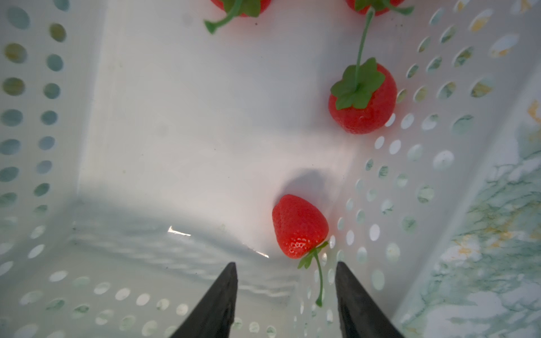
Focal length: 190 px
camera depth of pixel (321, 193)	152 mm
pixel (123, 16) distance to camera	117 mm
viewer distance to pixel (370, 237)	108 mm
